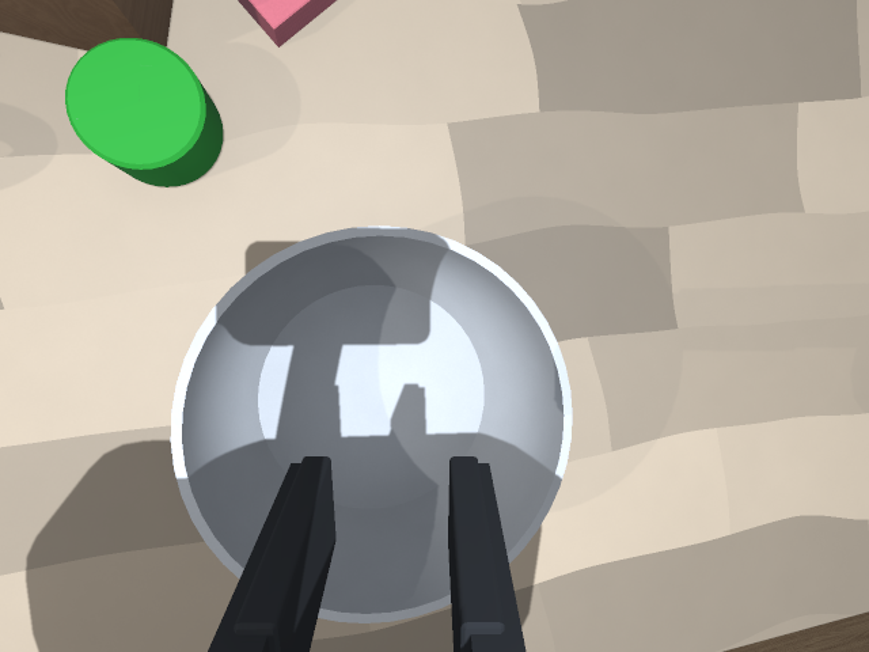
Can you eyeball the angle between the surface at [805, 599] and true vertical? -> 90 deg
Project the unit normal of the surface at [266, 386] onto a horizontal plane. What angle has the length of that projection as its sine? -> 1 deg
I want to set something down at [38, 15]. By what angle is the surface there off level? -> 90 deg
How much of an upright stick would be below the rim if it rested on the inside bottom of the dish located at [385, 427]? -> 2.1in
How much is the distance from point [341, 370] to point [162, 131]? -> 4.3in
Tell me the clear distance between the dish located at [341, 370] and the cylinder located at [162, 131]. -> 2.1in
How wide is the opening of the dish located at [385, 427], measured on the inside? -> 4.9in
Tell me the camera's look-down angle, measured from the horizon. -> 80 deg
